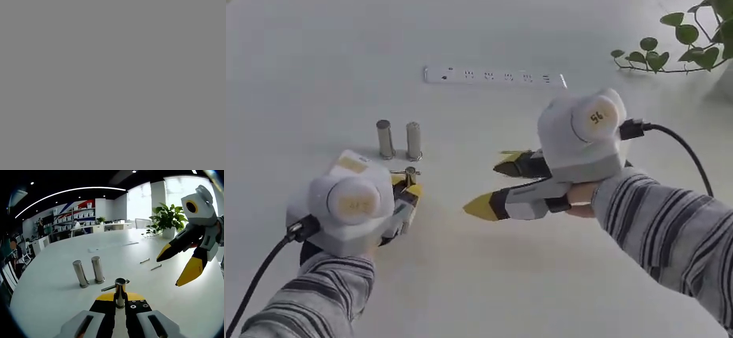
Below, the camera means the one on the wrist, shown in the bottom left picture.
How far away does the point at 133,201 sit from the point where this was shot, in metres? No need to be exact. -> The point at 133,201 sits about 3.23m away.
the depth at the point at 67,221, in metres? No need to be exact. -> About 4.17m.
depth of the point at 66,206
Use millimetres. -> Estimated at 3955mm.
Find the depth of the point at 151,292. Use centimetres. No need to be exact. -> Around 14cm.
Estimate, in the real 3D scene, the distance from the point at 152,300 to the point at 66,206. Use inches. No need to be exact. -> Around 235in, point to point.
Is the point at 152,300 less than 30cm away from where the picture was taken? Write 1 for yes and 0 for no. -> 1
